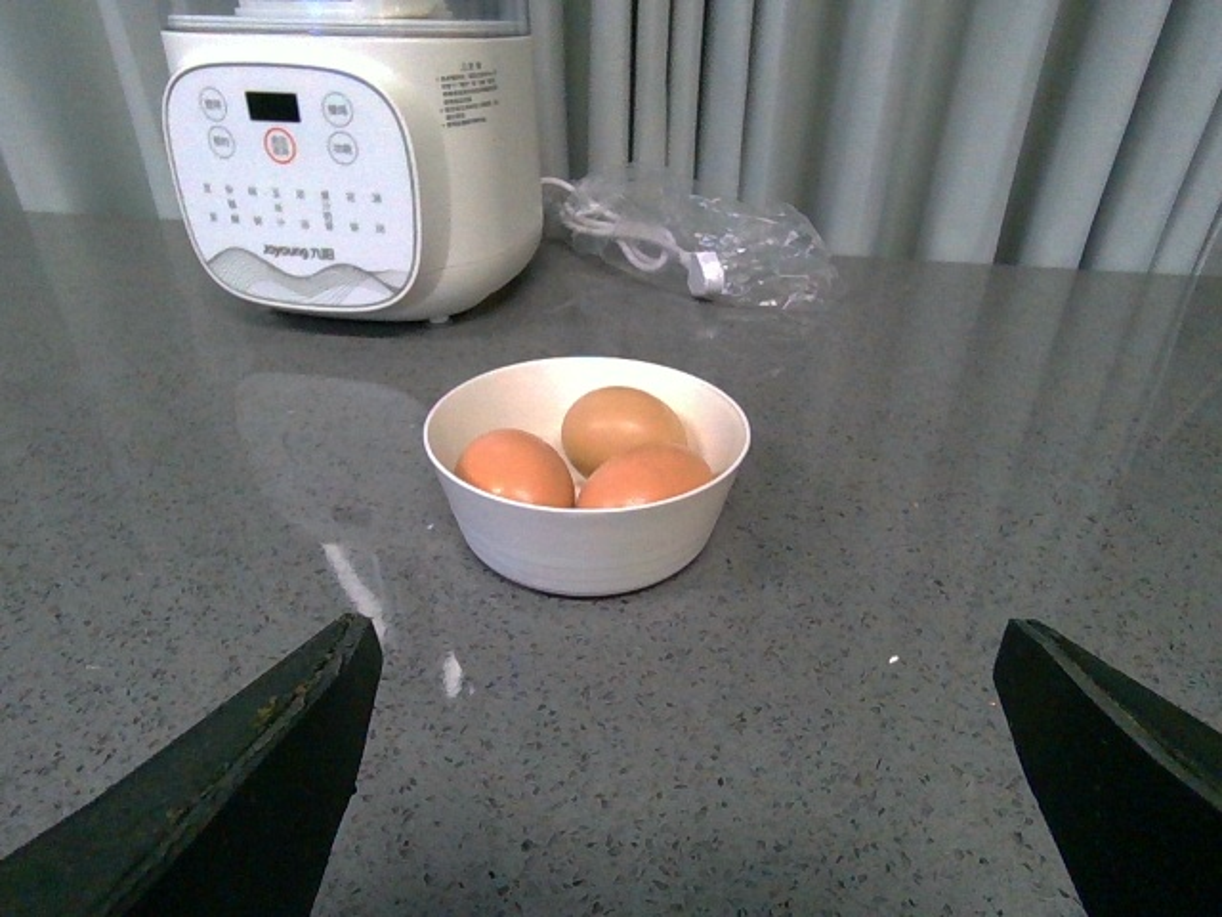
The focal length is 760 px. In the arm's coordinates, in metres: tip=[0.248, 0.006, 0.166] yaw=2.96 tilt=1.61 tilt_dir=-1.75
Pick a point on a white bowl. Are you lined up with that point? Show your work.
White bowl: pixel (566, 553)
Spot straight below the gripper: below the picture
Error right in the picture ≈ -0.025 m
Error up in the picture ≈ 0.128 m
Picture right, in the arm's axes = (cos(yaw), sin(yaw)) = (cos(2.96), sin(2.96)) = (-0.984, 0.181)
Picture up, in the arm's axes = (-sin(yaw), cos(yaw)) = (-0.181, -0.984)
Move = error right · picture right + error up · picture up = -0.025 · (-0.984, 0.181) + 0.128 · (-0.181, -0.984) = (0.001, -0.130) m
Target = tip + move = (0.248, 0.006) + (0.001, -0.130) = (0.249, -0.124) m
Distance to move = √(0.001² + (-0.130)²) = 0.130 m
Lined up (within 0.02 m)? 0.130 ≥ 0.02, so no
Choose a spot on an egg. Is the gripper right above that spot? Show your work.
Egg: pixel (506, 463)
Spot straight below the gripper: below the picture
Error right in the picture ≈ -0.047 m
Error up in the picture ≈ 0.159 m
Picture right, in the arm's axes = (cos(yaw), sin(yaw)) = (cos(2.96), sin(2.96)) = (-0.984, 0.181)
Picture up, in the arm's axes = (-sin(yaw), cos(yaw)) = (-0.181, -0.984)
Move = error right · picture right + error up · picture up = -0.047 · (-0.984, 0.181) + 0.159 · (-0.181, -0.984) = (0.017, -0.165) m
Target = tip + move = (0.248, 0.006) + (0.017, -0.165) = (0.265, -0.159) m
Distance to move = √(0.017² + (-0.165)²) = 0.166 m
Lined up (within 0.02 m)? 0.166 ≥ 0.02, so no
